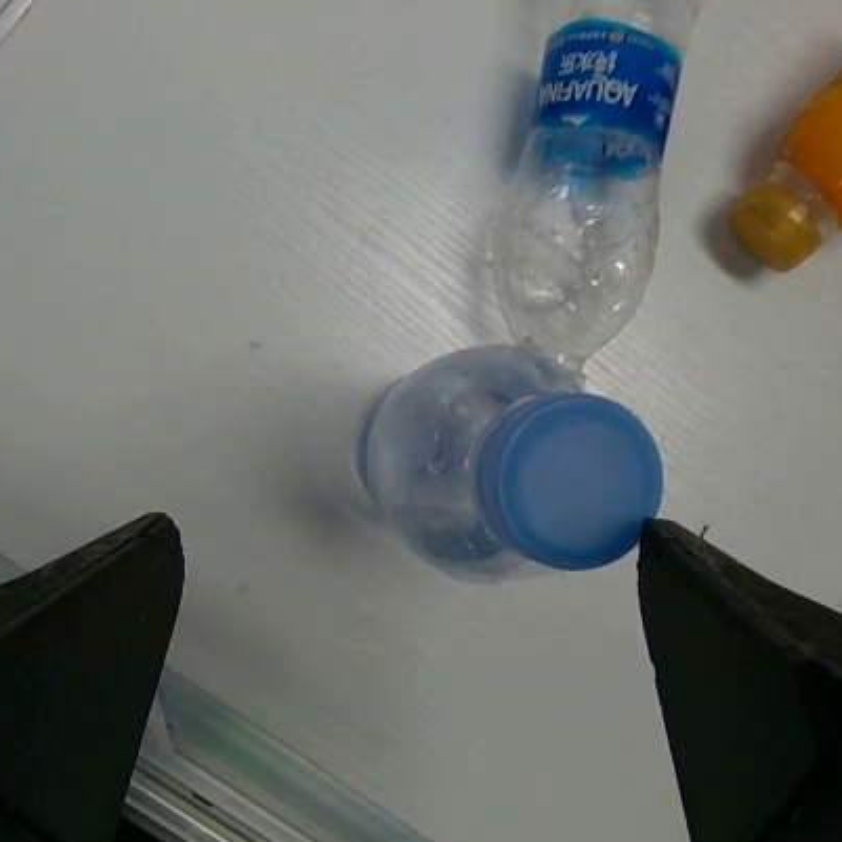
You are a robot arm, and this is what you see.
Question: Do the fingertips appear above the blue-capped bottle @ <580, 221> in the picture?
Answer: No

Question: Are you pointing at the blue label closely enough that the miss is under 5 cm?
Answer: No

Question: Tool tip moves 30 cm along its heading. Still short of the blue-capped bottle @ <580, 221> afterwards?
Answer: No

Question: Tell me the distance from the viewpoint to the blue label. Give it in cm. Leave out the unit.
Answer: 31.4

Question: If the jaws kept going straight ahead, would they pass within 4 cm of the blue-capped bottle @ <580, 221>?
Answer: No

